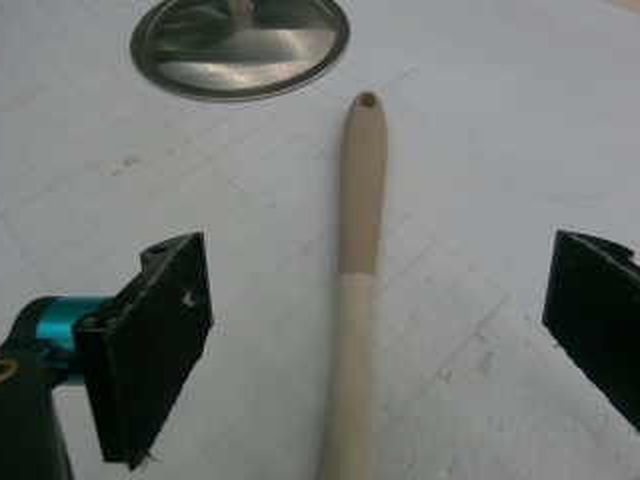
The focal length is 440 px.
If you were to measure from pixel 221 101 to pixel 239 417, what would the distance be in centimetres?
18.0

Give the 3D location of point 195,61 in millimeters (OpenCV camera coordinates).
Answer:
(-79, -113, 276)

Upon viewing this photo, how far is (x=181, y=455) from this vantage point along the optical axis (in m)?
0.15

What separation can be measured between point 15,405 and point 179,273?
0.125 ft

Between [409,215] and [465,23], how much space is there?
0.18 meters

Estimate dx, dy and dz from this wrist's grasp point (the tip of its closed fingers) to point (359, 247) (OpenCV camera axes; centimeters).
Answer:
(0.5, -0.3, 8.0)

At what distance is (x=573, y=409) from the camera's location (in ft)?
0.52

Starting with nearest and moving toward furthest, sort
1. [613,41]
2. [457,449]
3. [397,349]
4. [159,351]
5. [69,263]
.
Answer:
[159,351] → [457,449] → [397,349] → [69,263] → [613,41]

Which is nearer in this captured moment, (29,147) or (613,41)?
(29,147)

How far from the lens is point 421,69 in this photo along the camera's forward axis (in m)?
0.28

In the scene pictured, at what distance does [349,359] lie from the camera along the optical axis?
171 millimetres

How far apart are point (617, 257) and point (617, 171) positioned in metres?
0.18

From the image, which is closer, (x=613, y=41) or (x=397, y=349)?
(x=397, y=349)

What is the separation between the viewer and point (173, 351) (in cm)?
8.3

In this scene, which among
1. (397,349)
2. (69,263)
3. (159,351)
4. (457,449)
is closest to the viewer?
(159,351)

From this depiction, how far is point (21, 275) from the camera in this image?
0.20 m

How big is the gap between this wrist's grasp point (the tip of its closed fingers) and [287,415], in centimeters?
7.9

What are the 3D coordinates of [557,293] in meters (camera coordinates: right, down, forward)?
(0.052, 0.012, 0.093)

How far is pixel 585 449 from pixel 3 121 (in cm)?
32.9

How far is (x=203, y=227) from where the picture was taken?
0.21 meters

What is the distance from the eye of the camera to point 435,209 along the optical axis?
21.1 cm

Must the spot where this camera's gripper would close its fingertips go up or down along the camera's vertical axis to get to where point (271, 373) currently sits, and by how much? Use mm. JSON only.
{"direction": "down", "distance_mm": 45}

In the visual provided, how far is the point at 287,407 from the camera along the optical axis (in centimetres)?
16.2

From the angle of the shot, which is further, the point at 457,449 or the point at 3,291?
the point at 3,291

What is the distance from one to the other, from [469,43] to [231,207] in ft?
0.66

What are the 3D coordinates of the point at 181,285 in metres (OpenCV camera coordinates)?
(-0.028, 0.009, 0.088)

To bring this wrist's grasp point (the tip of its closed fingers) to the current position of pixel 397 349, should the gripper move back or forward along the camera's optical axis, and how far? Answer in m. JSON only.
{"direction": "forward", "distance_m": 0.061}
